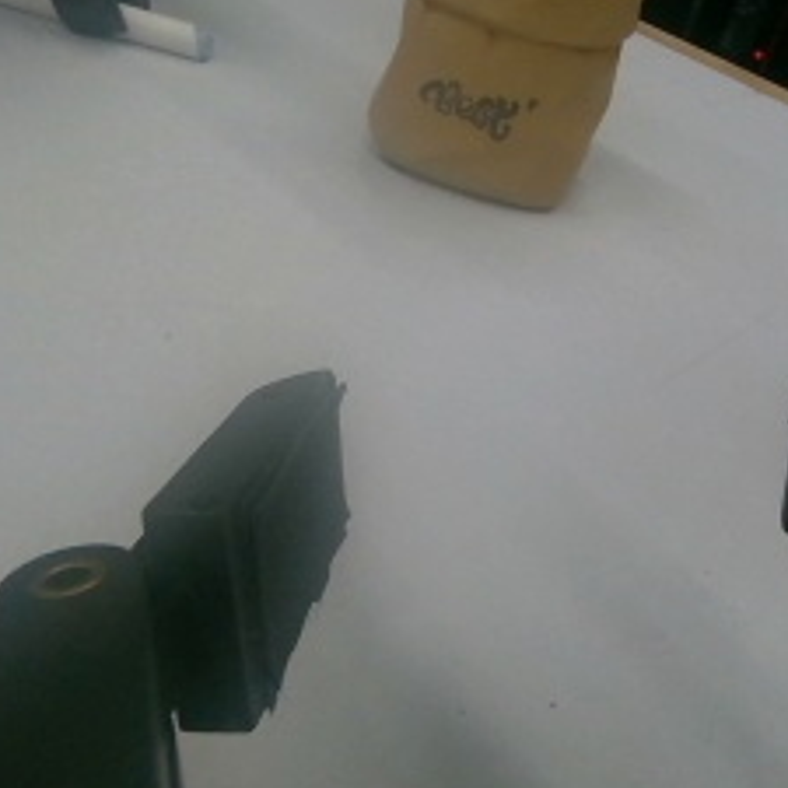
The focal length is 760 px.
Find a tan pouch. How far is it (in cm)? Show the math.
Pixel: (502, 89)
Edge pixels: (401, 40), (608, 106)
Apparent span = sqrt((608 - 401)^2 + (106 - 40)^2) = 217 px
Physical span: about 7.2 cm
Distance = focal length * physical span / apparent span = 760 * 7.2 / 217 = 25.2 cm
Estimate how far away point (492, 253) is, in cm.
24.8
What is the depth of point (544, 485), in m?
0.177
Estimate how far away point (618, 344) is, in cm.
22.5
